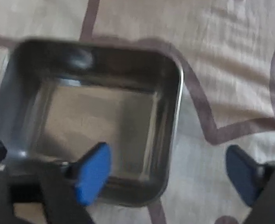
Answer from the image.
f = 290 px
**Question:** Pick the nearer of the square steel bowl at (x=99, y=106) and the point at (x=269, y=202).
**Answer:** The point at (x=269, y=202)

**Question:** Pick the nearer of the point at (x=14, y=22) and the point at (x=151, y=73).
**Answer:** The point at (x=151, y=73)

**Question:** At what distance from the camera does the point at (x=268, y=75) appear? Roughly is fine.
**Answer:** 23 centimetres

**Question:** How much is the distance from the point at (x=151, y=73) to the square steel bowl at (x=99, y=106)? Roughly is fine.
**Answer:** 5 centimetres

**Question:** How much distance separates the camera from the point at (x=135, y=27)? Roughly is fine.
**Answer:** 26 centimetres

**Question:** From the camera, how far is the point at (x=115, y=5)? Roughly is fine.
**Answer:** 27 centimetres

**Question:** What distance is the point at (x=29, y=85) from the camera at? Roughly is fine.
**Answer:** 24 centimetres

